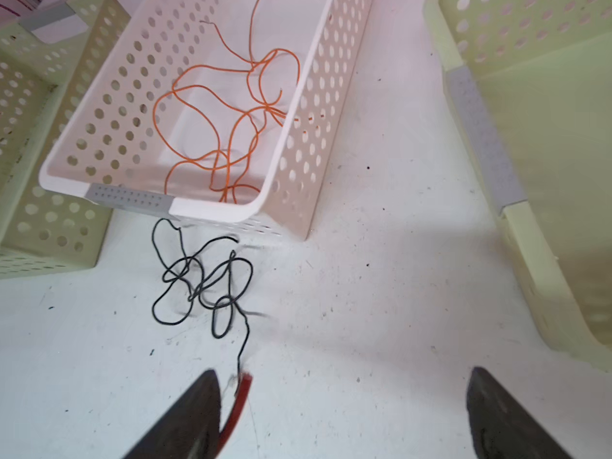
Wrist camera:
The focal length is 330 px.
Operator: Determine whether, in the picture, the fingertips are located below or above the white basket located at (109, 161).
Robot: Below
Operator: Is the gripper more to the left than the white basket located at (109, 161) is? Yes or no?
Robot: No
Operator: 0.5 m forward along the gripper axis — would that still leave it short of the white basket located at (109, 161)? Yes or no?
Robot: No
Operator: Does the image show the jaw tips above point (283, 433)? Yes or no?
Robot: Yes
